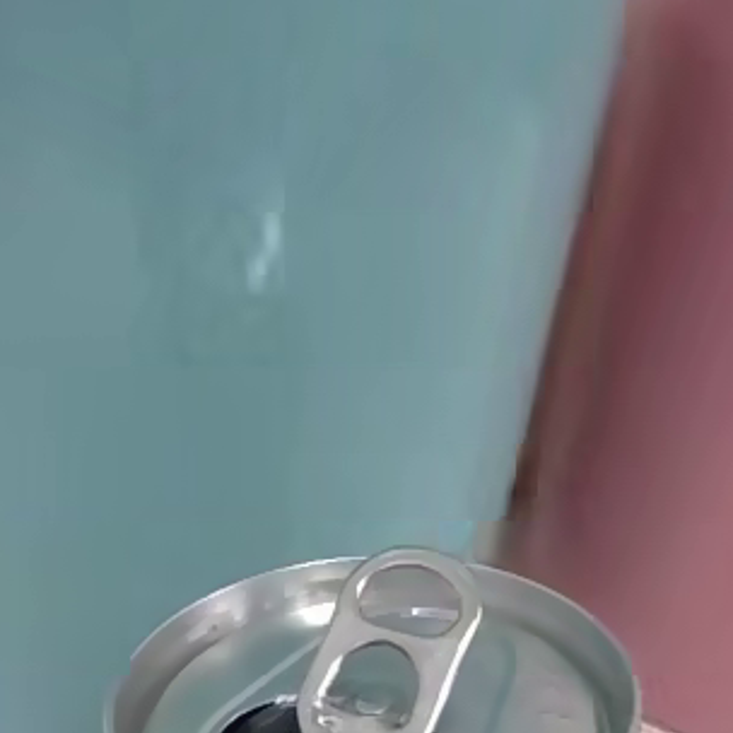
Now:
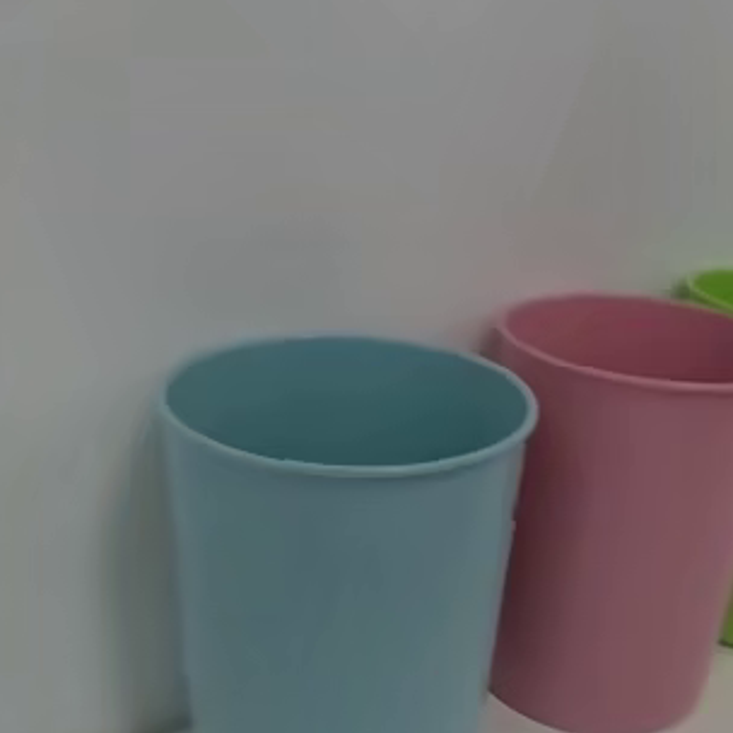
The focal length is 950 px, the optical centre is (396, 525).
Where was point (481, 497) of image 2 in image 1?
[469, 66]
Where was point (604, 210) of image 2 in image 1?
out of view
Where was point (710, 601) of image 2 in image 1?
out of view
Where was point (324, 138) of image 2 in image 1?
out of view
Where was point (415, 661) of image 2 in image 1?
[257, 528]
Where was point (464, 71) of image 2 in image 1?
out of view
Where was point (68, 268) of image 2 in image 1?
out of view
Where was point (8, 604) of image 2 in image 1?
out of view
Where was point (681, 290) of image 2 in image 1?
out of view
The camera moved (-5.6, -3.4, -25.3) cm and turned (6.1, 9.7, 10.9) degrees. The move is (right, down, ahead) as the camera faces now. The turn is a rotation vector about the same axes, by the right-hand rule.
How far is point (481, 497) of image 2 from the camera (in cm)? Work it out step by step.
Same point in image 1: (469, 66)
Lens distortion: small
Without the rotation = (469, 66) rotated by (-6.1, -9.7, -10.9) degrees = (233, 191)
Disparity in y = 191 − 497 = -306 px
Pixels from centre = 191 − 525 = -334 px
Depth = (focal length × move down − pixels from centre × move ahead) ÷ disparity = (950 × (-3.4) − (-334) × (-25.3)) ÷ (-306) = (-3230 − 8450.2) ÷ (-306) = -11680.2 ÷ (-306) = 38.2 cm
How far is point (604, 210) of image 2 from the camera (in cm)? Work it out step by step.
Same point in image 1: out of view, so can't triangulate
Depth ≈ 57.5 cm
